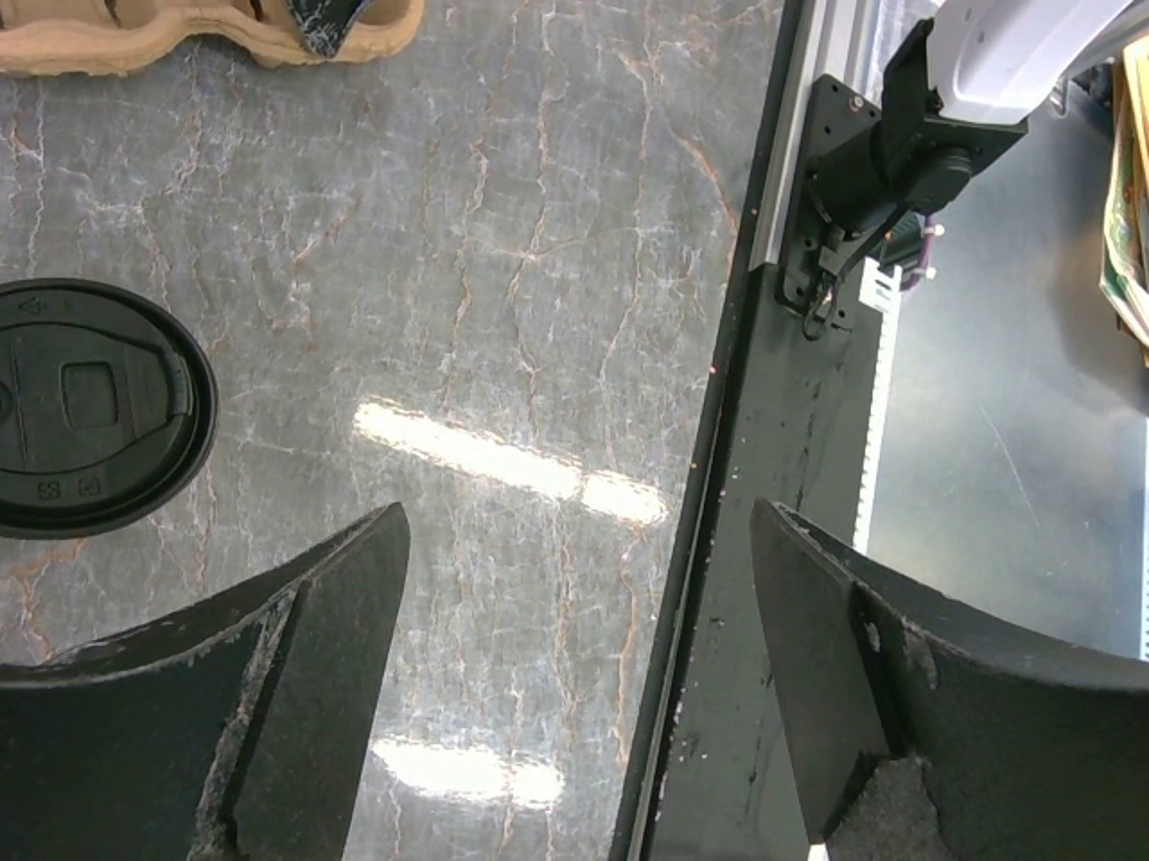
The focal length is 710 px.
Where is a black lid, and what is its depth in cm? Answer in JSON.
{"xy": [110, 399], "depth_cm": 22.7}
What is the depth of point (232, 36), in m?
0.325
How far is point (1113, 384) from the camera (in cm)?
65.7
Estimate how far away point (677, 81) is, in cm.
48.8
